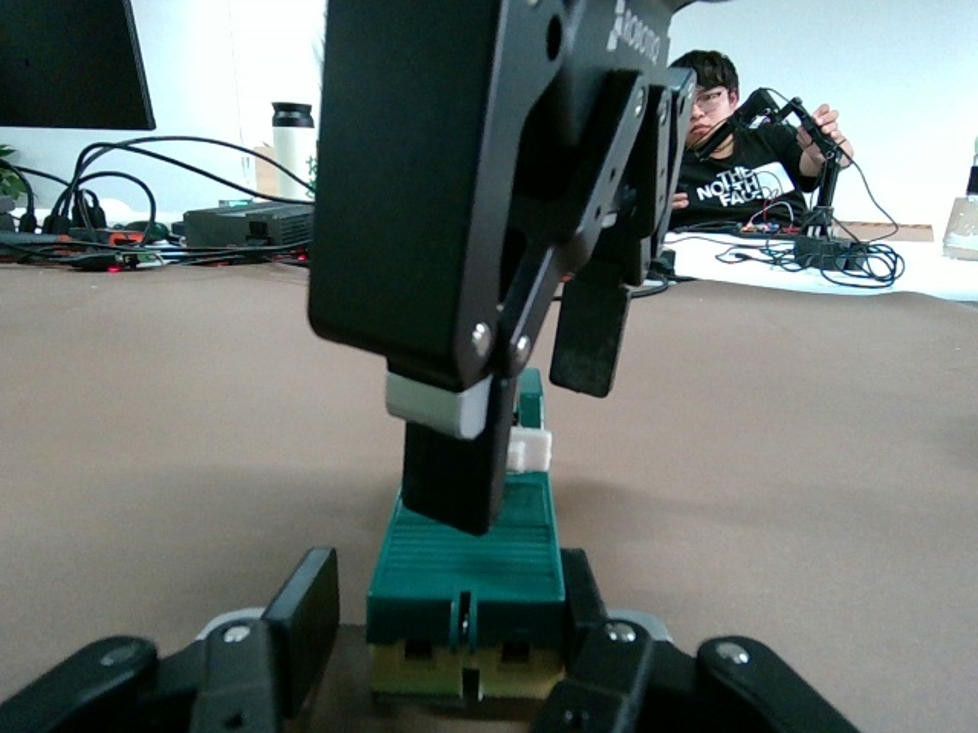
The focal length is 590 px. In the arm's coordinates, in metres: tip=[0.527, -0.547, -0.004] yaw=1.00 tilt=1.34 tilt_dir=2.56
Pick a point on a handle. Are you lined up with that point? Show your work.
Handle: pixel (531, 449)
Going straight down, the gripper lands at: (456, 604)
Gap right in the image ≈ 0.018 m
Gap up in the image ≈ 0.005 m
Image right, in the arm's axes = (cos(yaw), sin(yaw)) = (cos(1.00), sin(1.00)) = (0.540, 0.841)
Image up, in the arm's axes = (-sin(yaw), cos(yaw)) = (-0.841, 0.540)
Move = gap right * image right + gap up * image up = 0.018 * (0.540, 0.841) + 0.005 * (-0.841, 0.540) = (0.006, 0.018) m
Target = tip + move = (0.527, -0.547) + (0.006, 0.018) = (0.533, -0.529) m
Length of the move = sqrt(0.006^2 + 0.018^2) = 0.019 m
Lined up (within 0.02 m)? 0.019 < 0.02, so yes
